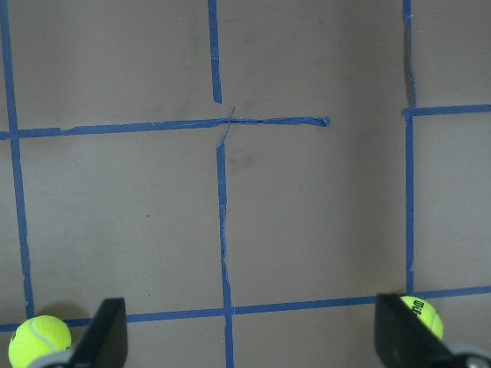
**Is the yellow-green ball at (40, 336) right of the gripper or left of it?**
left

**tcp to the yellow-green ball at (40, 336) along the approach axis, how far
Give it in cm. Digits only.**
27.5

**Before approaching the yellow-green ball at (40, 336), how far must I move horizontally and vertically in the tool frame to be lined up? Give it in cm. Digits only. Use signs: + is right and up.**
[-21.1, -17.1]

